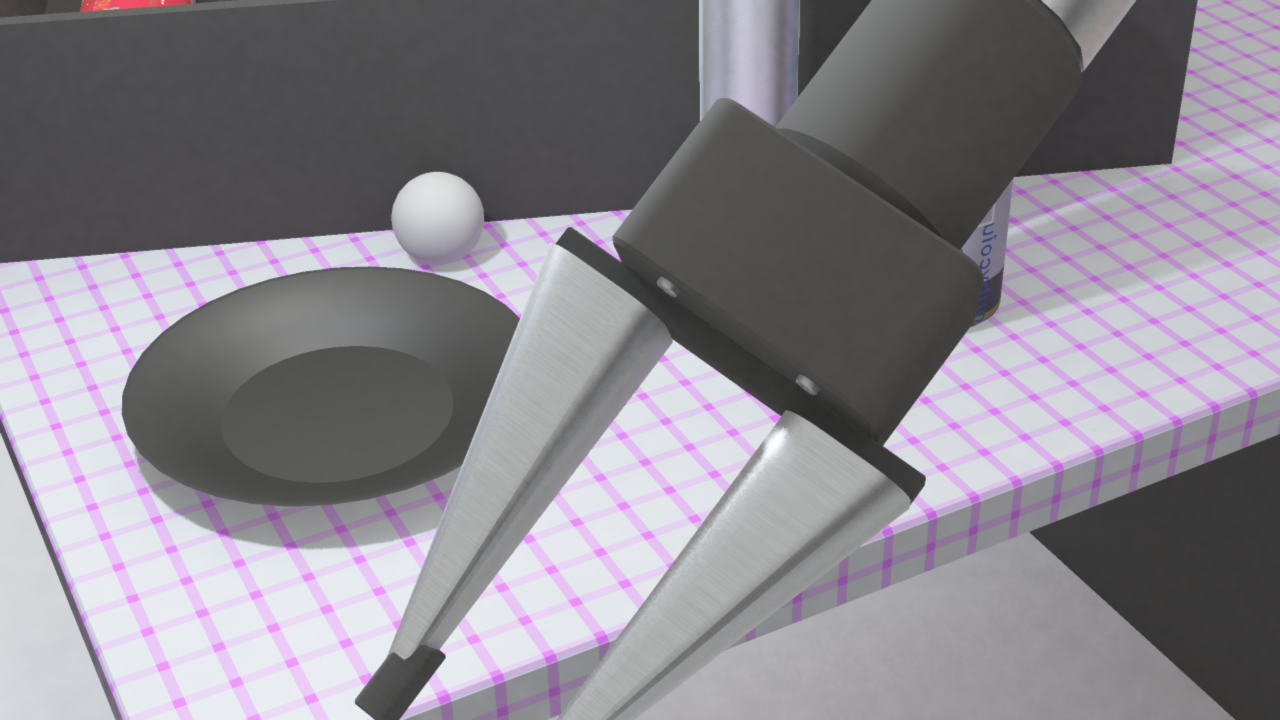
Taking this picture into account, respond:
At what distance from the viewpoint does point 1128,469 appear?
2.464ft

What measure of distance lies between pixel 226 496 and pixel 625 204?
11.29 inches

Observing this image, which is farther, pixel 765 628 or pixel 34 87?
pixel 34 87

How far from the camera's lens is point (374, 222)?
889 millimetres

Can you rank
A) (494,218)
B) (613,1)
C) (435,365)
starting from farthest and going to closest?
(494,218), (613,1), (435,365)

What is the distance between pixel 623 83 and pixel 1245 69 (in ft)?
1.225

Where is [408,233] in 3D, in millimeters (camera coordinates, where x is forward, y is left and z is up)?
(842, 105, 58)

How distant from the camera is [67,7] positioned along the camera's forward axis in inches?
43.79

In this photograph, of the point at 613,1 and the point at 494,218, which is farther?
the point at 494,218

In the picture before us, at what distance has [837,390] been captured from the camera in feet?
1.152

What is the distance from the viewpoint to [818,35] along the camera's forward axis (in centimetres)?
86.4

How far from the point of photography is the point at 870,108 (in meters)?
0.363

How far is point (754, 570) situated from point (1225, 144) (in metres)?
0.668

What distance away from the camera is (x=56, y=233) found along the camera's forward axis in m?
0.870

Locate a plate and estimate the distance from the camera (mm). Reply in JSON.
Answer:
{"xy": [319, 386], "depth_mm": 779}

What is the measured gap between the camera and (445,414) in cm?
76.0

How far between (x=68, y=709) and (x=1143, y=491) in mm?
1106

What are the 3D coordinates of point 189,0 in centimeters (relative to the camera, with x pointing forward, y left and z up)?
(101.4, 24.7, 19.7)
